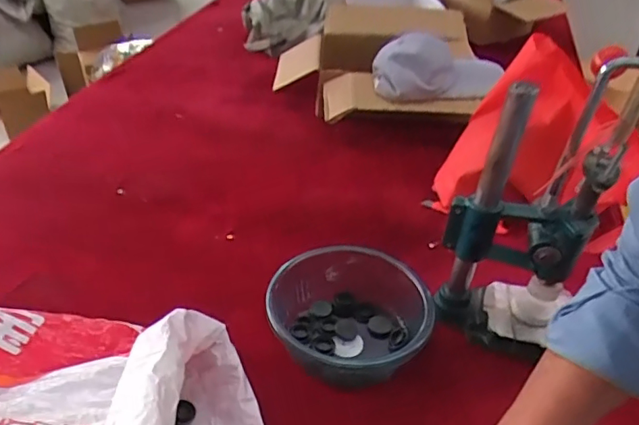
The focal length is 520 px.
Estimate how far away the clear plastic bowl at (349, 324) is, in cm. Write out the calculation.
Edges: (266, 313), (435, 313)
Real span ≈ 22.9 cm
Apparent span = 435 − 266 = 169 px
Depth = focal length × real span / apparent span = 520 × 22.9 / 169 = 70.5 cm
